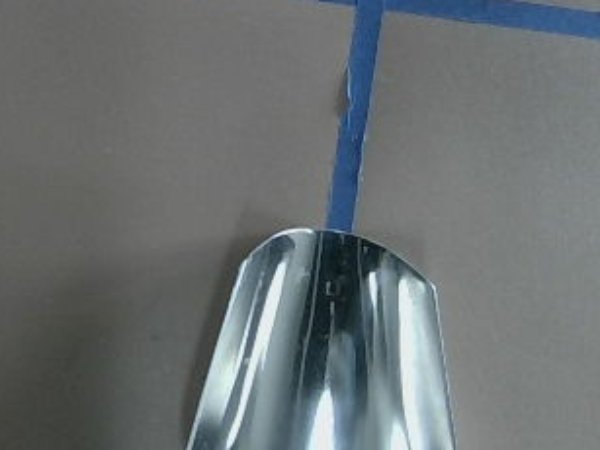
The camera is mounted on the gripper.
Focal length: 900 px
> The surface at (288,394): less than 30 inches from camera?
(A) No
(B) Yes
B
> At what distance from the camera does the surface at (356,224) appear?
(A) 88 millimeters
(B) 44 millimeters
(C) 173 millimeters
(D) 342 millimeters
D
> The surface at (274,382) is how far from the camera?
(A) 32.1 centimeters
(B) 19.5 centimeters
A
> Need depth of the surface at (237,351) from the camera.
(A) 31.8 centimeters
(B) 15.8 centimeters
A
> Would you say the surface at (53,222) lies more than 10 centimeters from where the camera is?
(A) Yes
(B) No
A
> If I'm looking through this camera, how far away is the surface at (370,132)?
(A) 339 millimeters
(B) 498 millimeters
A
